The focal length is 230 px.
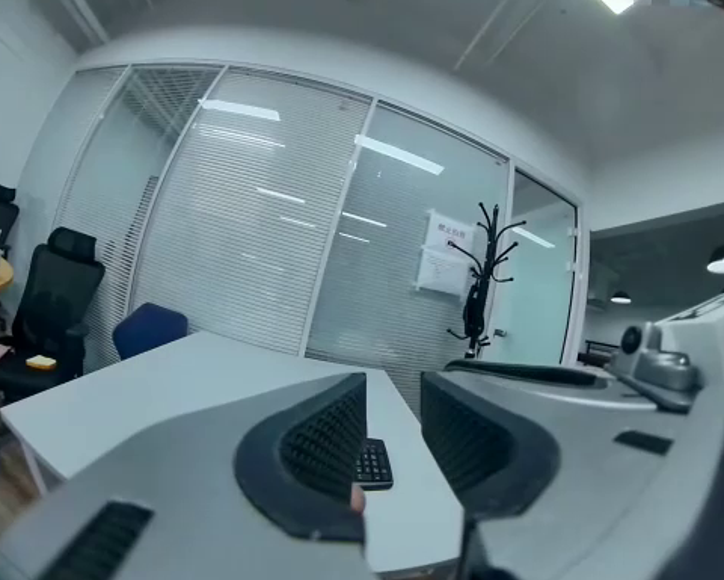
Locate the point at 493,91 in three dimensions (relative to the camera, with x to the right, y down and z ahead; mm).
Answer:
(1083, -1648, 1264)

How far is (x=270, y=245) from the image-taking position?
115.3 cm

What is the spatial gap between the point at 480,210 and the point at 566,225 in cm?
103.2

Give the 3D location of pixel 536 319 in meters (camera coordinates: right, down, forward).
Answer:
(1.304, 0.265, 1.441)

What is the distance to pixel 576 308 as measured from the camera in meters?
1.42

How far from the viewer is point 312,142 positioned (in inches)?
45.33

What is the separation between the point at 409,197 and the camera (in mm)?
1234

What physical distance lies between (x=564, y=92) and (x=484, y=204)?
1969 millimetres

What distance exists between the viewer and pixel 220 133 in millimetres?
1075

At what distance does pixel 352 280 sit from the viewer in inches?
48.05

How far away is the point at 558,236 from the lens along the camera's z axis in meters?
1.46

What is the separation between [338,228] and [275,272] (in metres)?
0.41

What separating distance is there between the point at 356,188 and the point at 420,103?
816 mm

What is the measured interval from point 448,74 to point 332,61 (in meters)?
0.92

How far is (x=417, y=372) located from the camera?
128.0 cm

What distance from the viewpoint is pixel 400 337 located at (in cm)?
126.1

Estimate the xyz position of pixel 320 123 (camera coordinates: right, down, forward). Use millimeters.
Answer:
(-277, -995, 1149)

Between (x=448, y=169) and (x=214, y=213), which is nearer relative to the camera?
(x=214, y=213)

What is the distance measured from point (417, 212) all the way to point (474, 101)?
1120 mm
